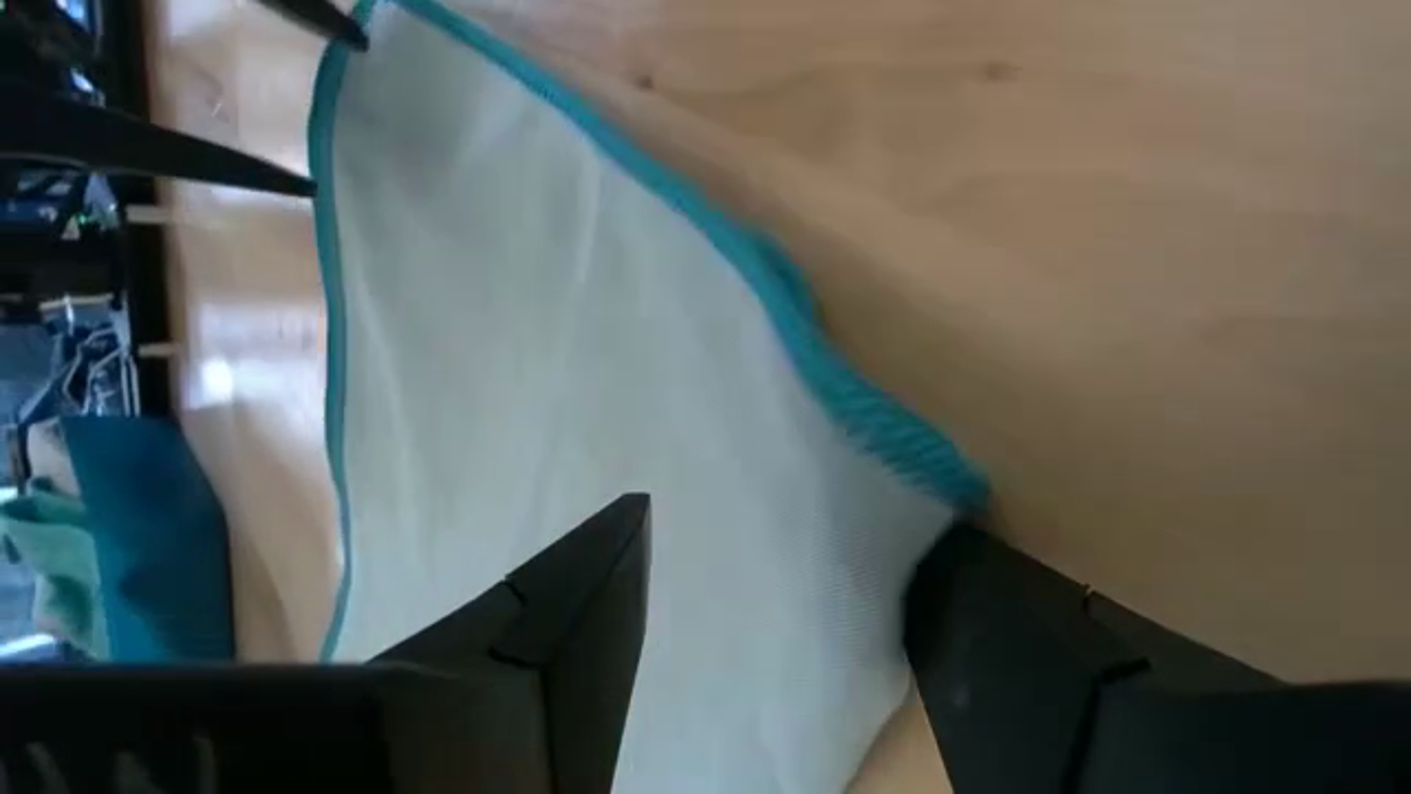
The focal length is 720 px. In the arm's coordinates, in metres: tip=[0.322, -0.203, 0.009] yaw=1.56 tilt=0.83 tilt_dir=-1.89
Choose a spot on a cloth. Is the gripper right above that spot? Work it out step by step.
Cloth: pixel (580, 353)
Spot straight below the gripper: (819, 515)
Offset right in the image ~ -0.067 m
Offset up in the image ~ 0.024 m
Image right, in the arm's axes = (cos(yaw), sin(yaw)) = (cos(1.56), sin(1.56)) = (0.011, 1.000)
Image up, in the arm's axes = (-sin(yaw), cos(yaw)) = (-1.000, 0.011)
Move = offset right * image right + offset up * image up = -0.067 * (0.011, 1.000) + 0.024 * (-1.000, 0.011) = (-0.025, -0.067) m
Goal = tip + move = (0.322, -0.203) + (-0.025, -0.067) = (0.297, -0.270) m
Length of the move = sqrt((-0.025)**2 + (-0.067)**2) = 0.072 m
Lined up (within 0.02 m)? 0.072 >= 0.02, so no
